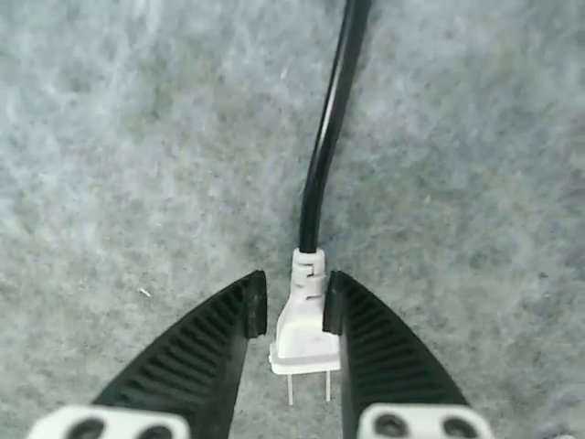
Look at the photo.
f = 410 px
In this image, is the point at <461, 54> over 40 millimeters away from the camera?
yes
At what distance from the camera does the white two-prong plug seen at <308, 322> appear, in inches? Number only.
4.9
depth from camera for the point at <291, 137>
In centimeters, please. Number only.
11.5
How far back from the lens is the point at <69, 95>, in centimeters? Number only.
11.2
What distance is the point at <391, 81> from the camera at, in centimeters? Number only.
10.8
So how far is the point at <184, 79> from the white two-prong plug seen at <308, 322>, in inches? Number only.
3.1
